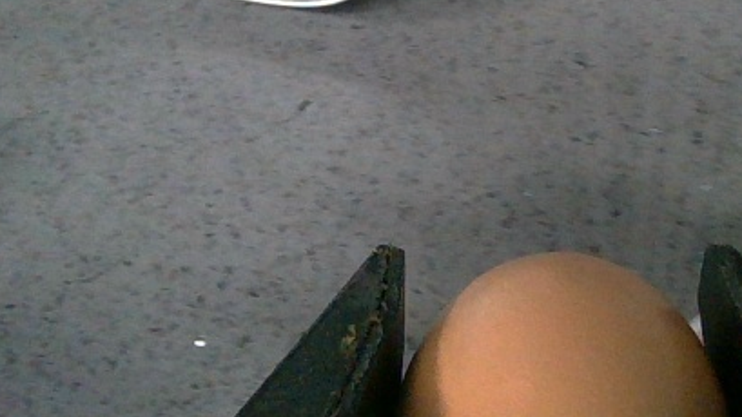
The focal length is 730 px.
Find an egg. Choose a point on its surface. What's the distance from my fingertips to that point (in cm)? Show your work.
Where the fingertips would meet: at (535, 271), depth: about 10.0 cm
Egg: at (563, 412), depth: about 7.4 cm
Forward = object depth - fingertip depth = 7.4 - 10.0 = -2.6 cm
Right of the fingertips: about 0.1 cm
Down from the fingertips: about 0.8 cm
Total distance = sqrt(forward^2 + right^2 + down^2) = sqrt((-2.6)^2 + 0.1^2 + 0.8^2) = 2.7 cm
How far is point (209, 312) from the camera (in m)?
0.233
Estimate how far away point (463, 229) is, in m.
0.236
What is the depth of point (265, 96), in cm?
28.1
